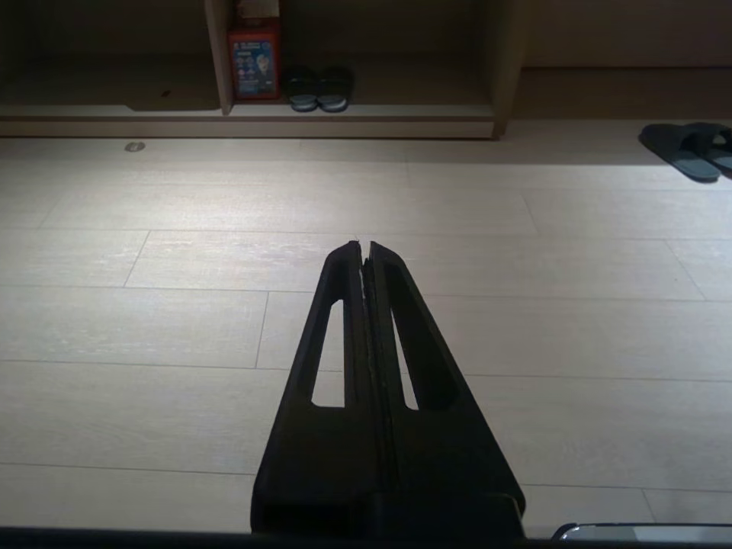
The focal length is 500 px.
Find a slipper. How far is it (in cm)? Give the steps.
Location: (672, 139)
Edge pixels: (652, 124), (720, 171)
Apparent size = √((720 - 652)² + (171 - 124)²) = 83 px
True size ≈ 23.4 cm
Distance = focal length × true size / apparent size = 500 × 23.4 / 83 = 141.0 cm
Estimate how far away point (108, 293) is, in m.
1.055
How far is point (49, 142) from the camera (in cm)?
152.1
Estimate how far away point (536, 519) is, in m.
0.697
